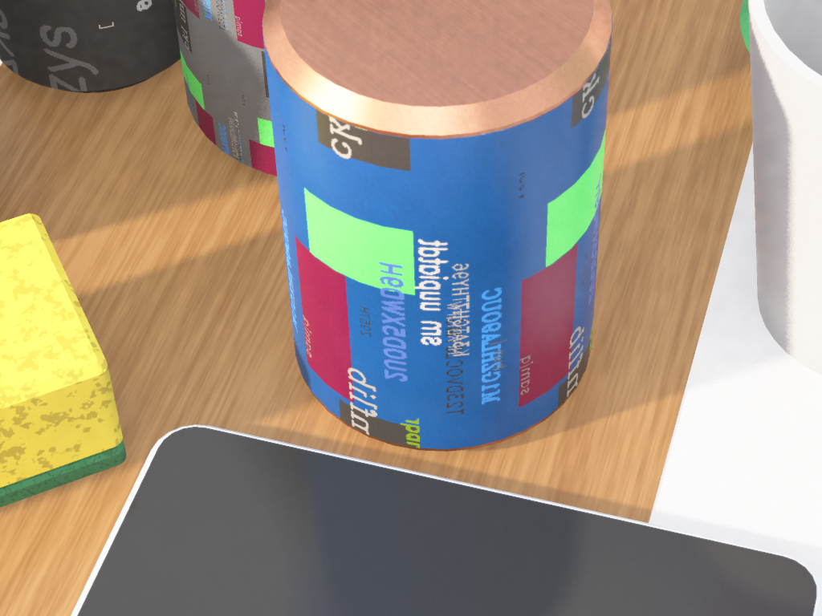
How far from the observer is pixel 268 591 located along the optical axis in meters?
0.446

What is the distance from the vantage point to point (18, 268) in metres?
0.475

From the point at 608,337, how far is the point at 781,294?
0.149 ft

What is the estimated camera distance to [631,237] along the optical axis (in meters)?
0.528

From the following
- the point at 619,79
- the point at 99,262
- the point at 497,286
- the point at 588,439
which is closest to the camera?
the point at 497,286

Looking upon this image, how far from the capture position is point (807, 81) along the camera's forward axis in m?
0.421

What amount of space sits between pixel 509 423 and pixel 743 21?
0.491 ft

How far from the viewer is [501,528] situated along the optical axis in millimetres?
455

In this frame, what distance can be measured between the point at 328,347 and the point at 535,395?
0.050m

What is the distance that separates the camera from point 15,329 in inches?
18.19

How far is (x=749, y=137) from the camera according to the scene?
1.811ft

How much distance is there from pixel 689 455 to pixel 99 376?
0.140m

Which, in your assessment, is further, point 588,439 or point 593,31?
point 588,439

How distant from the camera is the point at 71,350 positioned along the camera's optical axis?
457 mm

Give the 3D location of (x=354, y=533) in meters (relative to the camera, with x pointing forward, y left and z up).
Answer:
(0.456, 0.013, -0.051)

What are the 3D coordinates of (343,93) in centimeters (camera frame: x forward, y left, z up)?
(40.5, 1.4, 4.3)

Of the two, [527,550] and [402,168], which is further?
[527,550]
